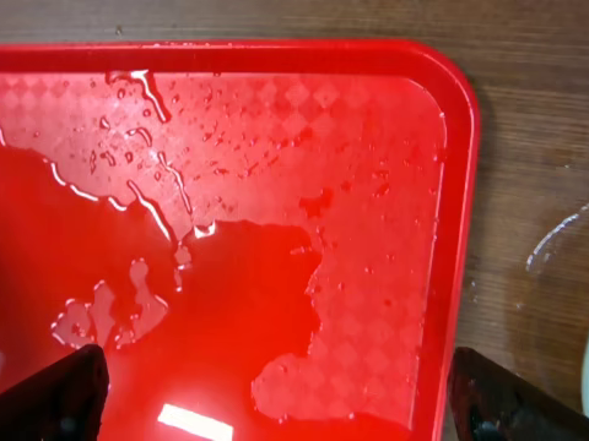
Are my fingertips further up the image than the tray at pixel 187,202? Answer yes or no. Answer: no
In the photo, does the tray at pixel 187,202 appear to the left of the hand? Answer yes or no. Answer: yes
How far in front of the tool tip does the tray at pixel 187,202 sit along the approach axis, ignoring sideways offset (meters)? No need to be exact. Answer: 0.16 m
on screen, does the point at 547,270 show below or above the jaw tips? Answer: above
